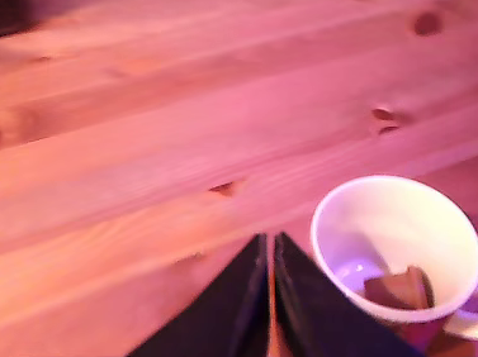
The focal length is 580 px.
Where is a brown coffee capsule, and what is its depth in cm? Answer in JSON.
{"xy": [407, 290], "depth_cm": 31.1}
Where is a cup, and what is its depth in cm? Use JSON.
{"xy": [382, 224], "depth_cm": 32.4}
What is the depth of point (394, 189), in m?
0.306
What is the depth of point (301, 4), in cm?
57.8
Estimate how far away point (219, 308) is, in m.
0.096
